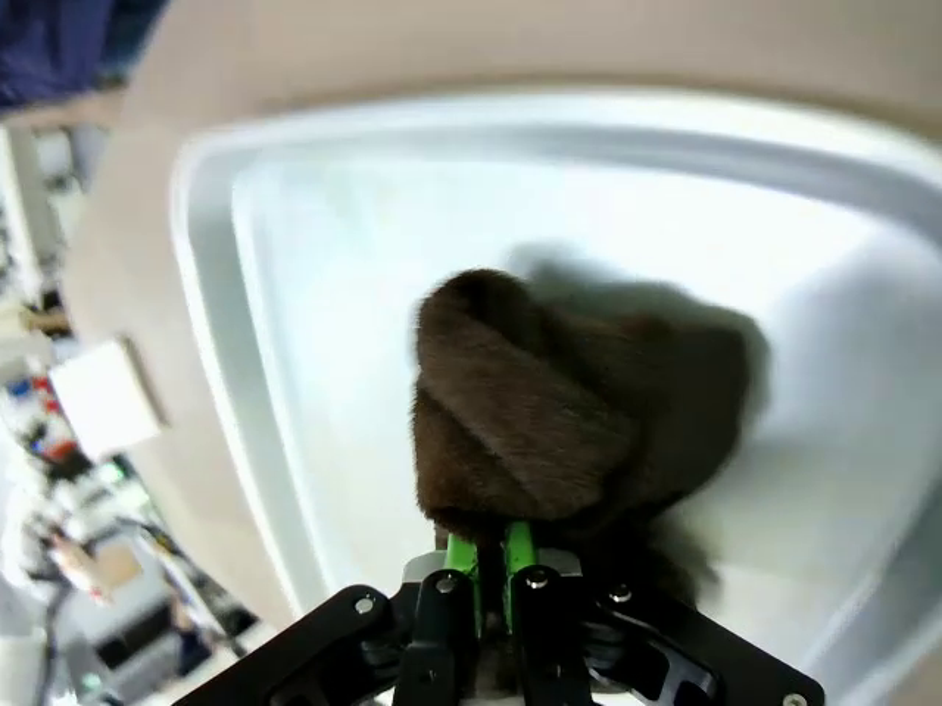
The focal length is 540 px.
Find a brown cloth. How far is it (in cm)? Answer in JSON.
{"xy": [567, 422], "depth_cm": 10.8}
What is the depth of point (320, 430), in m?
0.249
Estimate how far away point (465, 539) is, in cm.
11.4
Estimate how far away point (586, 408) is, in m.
0.109
